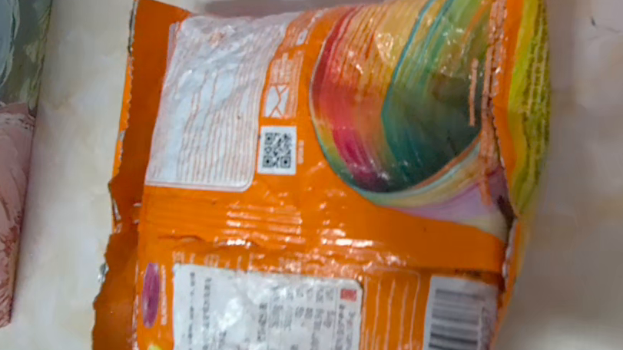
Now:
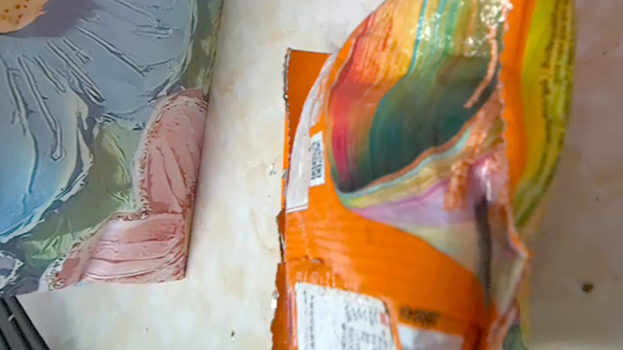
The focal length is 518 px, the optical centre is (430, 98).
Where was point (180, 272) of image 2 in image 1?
[4, 319]
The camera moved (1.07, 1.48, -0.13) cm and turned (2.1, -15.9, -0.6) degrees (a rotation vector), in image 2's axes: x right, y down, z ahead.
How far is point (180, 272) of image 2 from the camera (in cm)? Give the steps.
Same point in image 1: (4, 319)
Lens distortion: small, but non-square pixels can throw off triangulation
Estimated depth ≈ 29.2 cm
